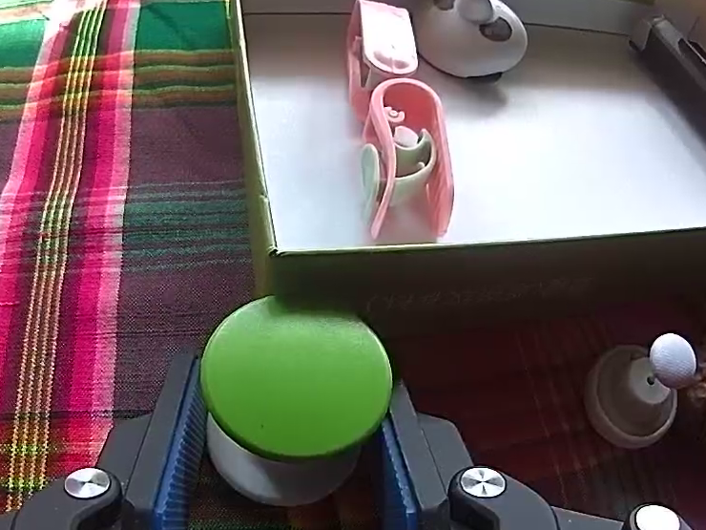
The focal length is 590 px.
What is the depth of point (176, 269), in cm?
14.8
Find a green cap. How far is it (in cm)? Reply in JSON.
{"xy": [293, 380], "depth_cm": 9.8}
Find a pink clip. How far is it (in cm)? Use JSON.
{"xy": [404, 117], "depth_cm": 16.8}
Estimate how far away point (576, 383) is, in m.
0.131
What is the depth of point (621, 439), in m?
0.111
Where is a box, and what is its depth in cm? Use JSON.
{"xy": [591, 195], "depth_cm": 17.2}
